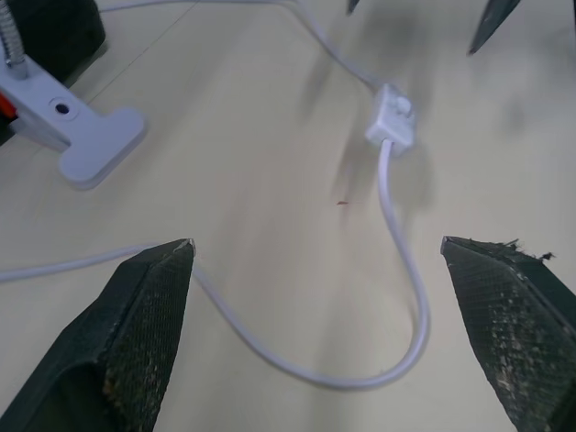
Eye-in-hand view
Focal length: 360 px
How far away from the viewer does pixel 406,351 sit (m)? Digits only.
0.188
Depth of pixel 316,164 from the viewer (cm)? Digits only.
26.6
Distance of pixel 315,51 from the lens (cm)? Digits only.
34.3
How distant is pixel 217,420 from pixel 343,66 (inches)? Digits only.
11.7
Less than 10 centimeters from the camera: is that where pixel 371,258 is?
no
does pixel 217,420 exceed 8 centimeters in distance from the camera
yes
